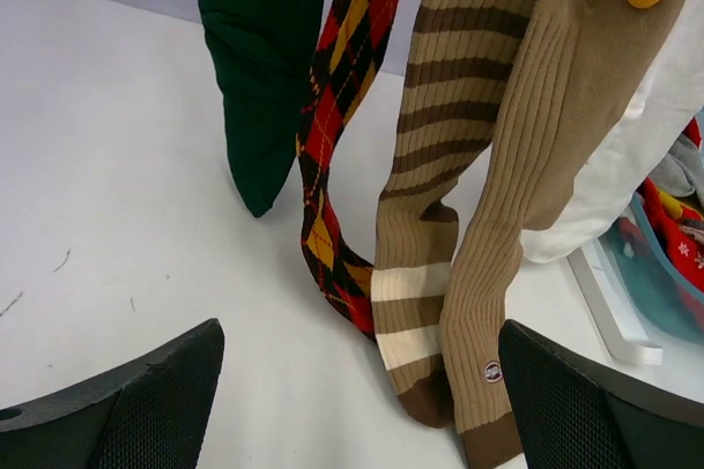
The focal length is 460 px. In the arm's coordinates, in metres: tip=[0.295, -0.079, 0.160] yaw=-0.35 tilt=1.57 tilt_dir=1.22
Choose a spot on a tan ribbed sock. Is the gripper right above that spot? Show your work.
Tan ribbed sock: pixel (586, 52)
Spot straight below the gripper: (290, 467)
Offset right in the image: about 0.082 m
Offset up in the image: about 0.117 m
Image right, in the arm's axes = (cos(yaw), sin(yaw)) = (cos(-0.35), sin(-0.35)) = (0.939, -0.343)
Image up, in the arm's axes = (-sin(yaw), cos(yaw)) = (0.343, 0.939)
Move = offset right * image right + offset up * image up = 0.082 * (0.939, -0.343) + 0.117 * (0.343, 0.939) = (0.117, 0.082) m
New position = tip + move = (0.295, -0.079) + (0.117, 0.082) = (0.412, 0.003) m
Distance to move = sqrt(0.117^2 + 0.082^2) = 0.143 m
Lined up (within 0.02 m)? 0.143 >= 0.02, so no
